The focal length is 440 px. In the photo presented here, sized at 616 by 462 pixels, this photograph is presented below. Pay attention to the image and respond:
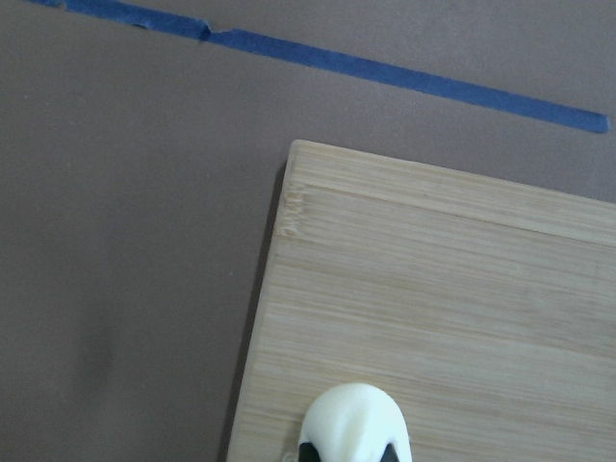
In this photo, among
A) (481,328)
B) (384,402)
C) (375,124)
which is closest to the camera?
(384,402)

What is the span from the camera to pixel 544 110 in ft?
0.696

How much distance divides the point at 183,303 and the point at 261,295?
0.114 ft

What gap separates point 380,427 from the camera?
0.151m

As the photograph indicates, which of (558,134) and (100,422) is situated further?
(558,134)

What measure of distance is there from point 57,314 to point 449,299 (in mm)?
160

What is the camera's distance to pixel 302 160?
18.5cm

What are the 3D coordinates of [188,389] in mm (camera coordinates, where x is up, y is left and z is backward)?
(-65, 49, -181)

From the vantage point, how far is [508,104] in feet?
0.692

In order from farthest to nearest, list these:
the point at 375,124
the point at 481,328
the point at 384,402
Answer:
the point at 375,124 → the point at 481,328 → the point at 384,402

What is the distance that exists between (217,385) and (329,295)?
59 millimetres

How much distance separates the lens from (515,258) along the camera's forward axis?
0.609ft

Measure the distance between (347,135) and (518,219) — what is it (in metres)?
0.082

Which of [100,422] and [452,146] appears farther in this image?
[452,146]

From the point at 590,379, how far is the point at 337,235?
0.118m

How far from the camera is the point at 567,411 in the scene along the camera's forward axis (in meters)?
0.178

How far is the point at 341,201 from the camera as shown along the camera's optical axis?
183mm

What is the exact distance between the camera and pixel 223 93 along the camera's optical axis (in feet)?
0.657

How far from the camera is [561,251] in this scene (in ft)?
0.616

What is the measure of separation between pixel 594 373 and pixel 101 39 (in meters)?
0.255

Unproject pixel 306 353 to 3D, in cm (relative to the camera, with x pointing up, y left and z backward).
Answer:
(-4.8, 0.1, -17.3)

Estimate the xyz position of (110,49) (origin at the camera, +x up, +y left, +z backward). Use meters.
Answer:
(0.081, 0.089, -0.199)
